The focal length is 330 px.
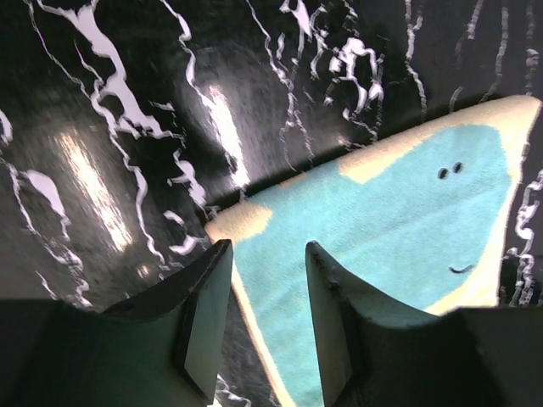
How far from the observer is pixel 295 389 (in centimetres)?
28.5

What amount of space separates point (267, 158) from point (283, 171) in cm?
1.5

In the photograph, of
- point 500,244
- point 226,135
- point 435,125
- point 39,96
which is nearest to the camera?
point 39,96

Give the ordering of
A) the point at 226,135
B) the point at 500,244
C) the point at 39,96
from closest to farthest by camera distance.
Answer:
1. the point at 39,96
2. the point at 226,135
3. the point at 500,244

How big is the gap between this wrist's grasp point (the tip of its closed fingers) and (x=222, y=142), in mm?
72

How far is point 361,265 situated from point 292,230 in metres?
0.073

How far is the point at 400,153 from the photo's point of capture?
221mm

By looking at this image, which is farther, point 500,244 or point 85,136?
point 500,244

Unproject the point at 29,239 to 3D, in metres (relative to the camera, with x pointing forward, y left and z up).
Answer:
(0.170, 0.127, -0.017)

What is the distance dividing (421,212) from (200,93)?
0.184 metres

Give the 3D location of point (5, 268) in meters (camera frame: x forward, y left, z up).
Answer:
(0.172, 0.140, -0.032)

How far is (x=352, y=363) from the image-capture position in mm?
64

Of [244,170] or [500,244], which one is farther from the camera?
[500,244]

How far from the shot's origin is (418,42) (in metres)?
0.206

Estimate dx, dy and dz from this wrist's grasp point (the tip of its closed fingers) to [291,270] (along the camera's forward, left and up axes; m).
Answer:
(0.082, -0.015, -0.025)

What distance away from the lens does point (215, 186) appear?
196 millimetres

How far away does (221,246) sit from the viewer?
0.433ft

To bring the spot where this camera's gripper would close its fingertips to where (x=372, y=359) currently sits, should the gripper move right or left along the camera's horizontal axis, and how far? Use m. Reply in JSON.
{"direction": "right", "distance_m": 0.019}

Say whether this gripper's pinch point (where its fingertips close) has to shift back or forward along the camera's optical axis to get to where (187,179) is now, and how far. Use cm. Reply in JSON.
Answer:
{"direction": "forward", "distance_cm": 3.9}

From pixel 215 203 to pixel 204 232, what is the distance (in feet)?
0.066

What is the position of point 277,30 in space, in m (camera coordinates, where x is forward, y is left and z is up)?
(0.174, -0.003, 0.093)

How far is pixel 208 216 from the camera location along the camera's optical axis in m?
0.202

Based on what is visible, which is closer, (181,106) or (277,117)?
(181,106)

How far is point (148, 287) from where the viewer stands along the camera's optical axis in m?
0.206

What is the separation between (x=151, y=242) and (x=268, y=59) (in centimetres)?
12.3

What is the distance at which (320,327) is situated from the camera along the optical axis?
0.105 meters

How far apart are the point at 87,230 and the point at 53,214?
1.8 cm
